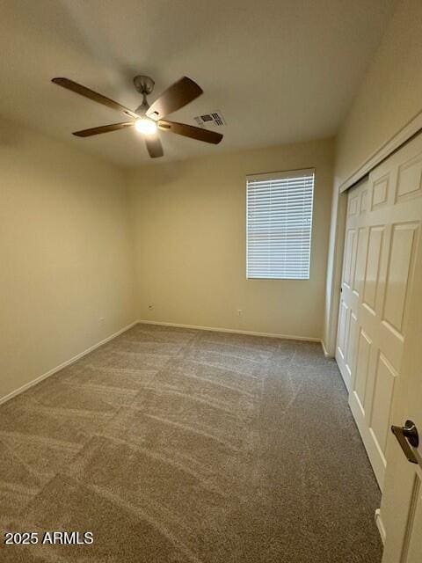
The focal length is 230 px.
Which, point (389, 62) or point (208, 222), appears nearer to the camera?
point (389, 62)

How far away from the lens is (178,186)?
364 cm

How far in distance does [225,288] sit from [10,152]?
9.80 ft

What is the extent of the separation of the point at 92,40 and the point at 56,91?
2.23ft

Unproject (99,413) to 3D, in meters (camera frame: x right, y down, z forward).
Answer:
(-1.01, 1.20, 2.10)

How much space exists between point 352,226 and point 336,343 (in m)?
1.44

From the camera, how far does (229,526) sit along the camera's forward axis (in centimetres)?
125

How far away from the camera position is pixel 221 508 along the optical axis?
1330 millimetres

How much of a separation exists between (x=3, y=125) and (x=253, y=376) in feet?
11.7

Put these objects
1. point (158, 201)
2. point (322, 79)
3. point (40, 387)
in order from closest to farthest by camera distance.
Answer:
point (322, 79) → point (40, 387) → point (158, 201)

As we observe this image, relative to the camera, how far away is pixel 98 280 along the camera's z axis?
3436 millimetres

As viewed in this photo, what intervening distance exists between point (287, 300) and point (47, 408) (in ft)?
10.2

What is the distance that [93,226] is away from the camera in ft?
10.8

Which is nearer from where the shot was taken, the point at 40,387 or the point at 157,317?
the point at 40,387

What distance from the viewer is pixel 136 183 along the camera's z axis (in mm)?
3867

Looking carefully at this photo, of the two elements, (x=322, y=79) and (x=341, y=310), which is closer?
(x=322, y=79)

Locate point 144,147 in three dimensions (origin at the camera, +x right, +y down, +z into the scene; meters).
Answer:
(-0.88, -1.78, 3.04)

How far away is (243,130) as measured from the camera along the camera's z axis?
262cm

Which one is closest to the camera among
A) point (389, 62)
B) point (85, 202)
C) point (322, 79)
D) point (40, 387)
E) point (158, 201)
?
point (389, 62)

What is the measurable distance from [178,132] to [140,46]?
546 mm

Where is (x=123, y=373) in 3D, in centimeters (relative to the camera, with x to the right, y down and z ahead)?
(-104, 109, 272)

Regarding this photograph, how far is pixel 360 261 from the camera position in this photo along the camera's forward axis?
1.95 metres

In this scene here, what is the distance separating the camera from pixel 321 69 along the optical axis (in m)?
1.70
